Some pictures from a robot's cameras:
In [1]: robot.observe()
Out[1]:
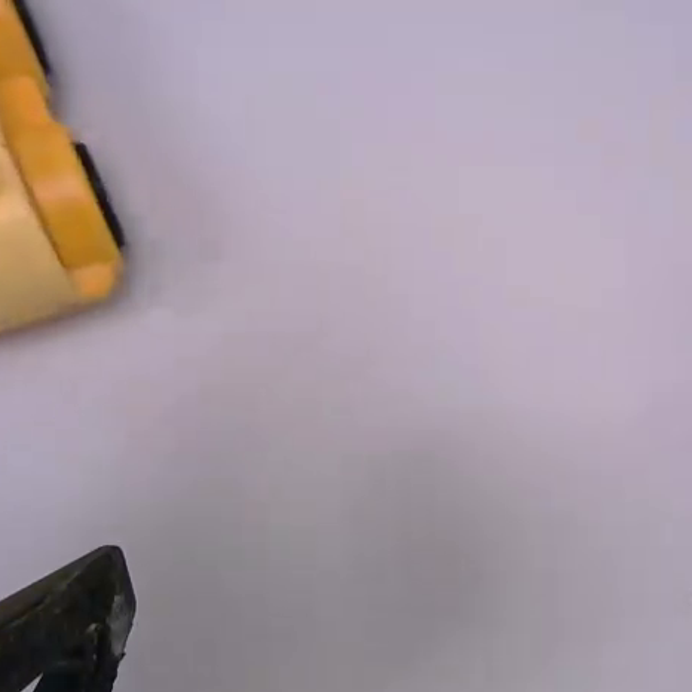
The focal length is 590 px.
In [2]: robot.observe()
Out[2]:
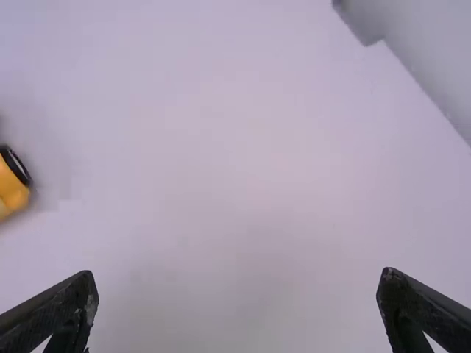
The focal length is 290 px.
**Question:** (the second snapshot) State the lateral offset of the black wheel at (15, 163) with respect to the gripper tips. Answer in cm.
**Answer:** left: 12.3

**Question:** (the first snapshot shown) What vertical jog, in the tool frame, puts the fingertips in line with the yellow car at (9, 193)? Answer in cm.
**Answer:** up: 5.3

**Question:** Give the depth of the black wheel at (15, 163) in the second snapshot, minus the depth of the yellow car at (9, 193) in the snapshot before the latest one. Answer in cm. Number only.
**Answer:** 4.2

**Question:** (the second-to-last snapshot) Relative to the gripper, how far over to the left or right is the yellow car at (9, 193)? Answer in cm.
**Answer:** left: 8.2

